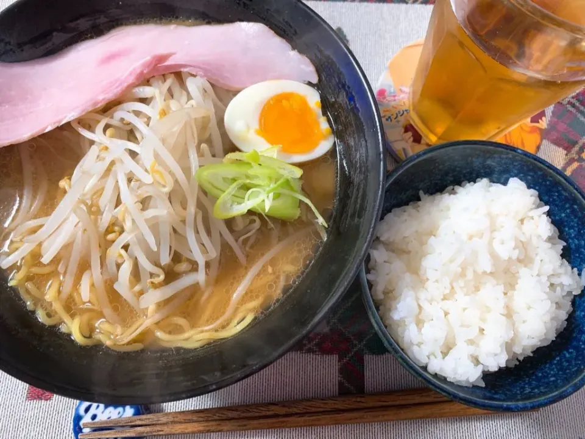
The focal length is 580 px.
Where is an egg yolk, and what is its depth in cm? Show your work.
Location: (290, 124)
Edges: (262, 107), (320, 141)
Span in the image = sqrt((320 - 262)^2 + (141 - 107)^2) = 67 px
Real span: about 3.5 cm
Depth = focal length * real span / span in the image = 580 * 3.5 / 67 = 30.3 cm
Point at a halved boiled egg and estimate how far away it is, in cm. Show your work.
Location: (280, 121)
Edges: (226, 108), (332, 133)
Span in the image = sqrt((332 - 226)^2 + (133 - 108)^2) = 109 px
Real span: about 5.7 cm
Depth = focal length * real span / span in the image = 580 * 5.7 / 109 = 30.3 cm
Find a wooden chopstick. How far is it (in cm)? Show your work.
Location: (280, 407)
Edges: (81, 425), (441, 395)
Span in the image = sqrt((441 - 81)^2 + (425 - 395)^2) = 361 px
Real span: about 17.8 cm
Depth = focal length * real span / span in the image = 580 * 17.8 / 361 = 28.6 cm
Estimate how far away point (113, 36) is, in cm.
31.4
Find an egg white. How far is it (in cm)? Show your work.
Location: (250, 118)
Edges: (226, 111), (329, 127)
Span in the image = sqrt((329 - 226)^2 + (127 - 111)^2) = 104 px
Real span: about 5.5 cm
Depth = focal length * real span / span in the image = 580 * 5.5 / 104 = 30.7 cm
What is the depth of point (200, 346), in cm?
27.5
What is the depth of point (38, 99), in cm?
30.0
